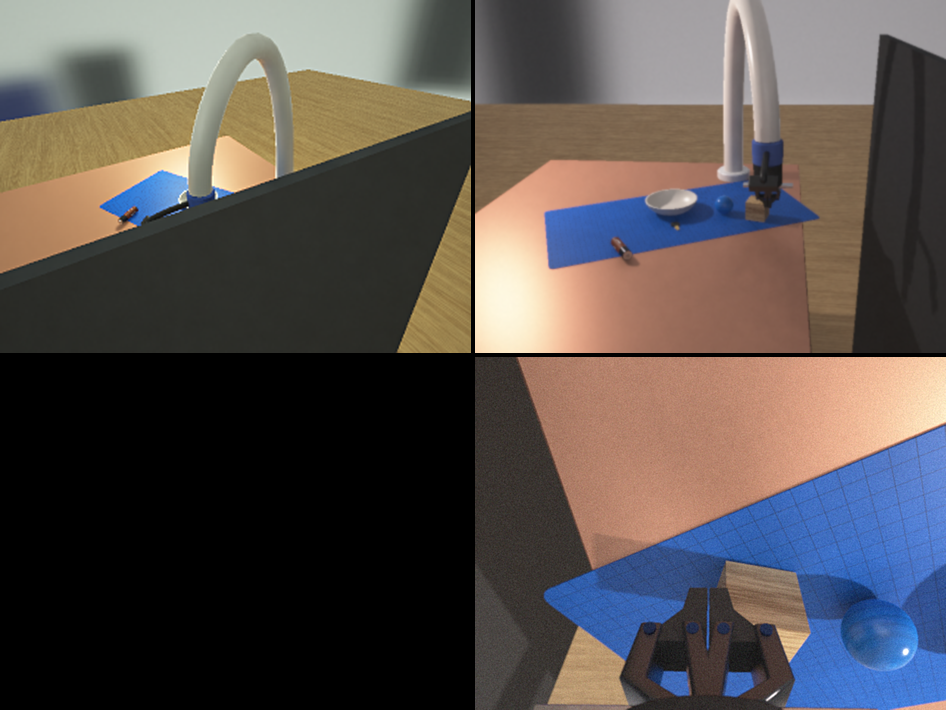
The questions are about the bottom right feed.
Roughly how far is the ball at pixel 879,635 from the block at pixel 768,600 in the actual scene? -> Best guess: 6.8 centimetres.
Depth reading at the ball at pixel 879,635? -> Roughly 18.2 centimetres.
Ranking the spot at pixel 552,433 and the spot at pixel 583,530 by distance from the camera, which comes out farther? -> I'd go with the spot at pixel 583,530.
